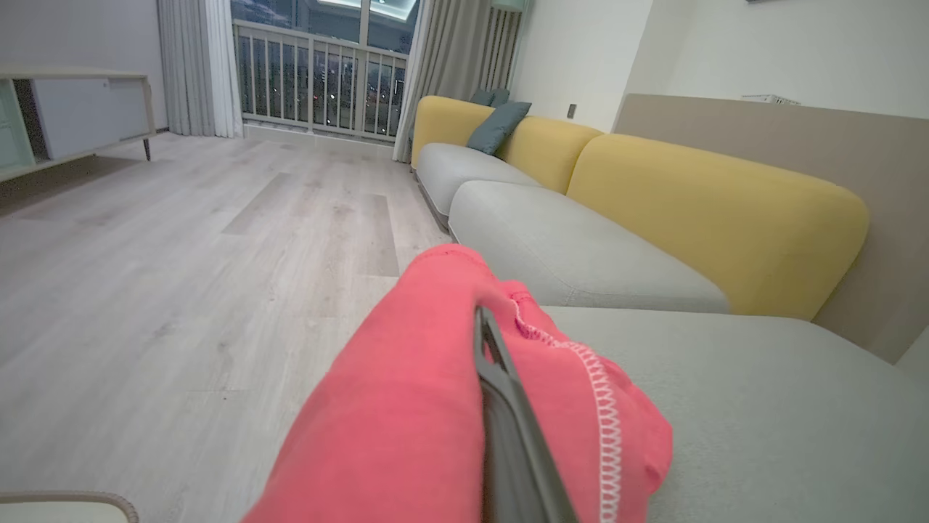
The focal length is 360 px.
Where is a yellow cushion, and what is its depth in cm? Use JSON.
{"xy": [759, 224], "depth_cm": 99.4}
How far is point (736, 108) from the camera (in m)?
1.43
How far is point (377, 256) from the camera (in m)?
1.64
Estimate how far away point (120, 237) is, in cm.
137.3
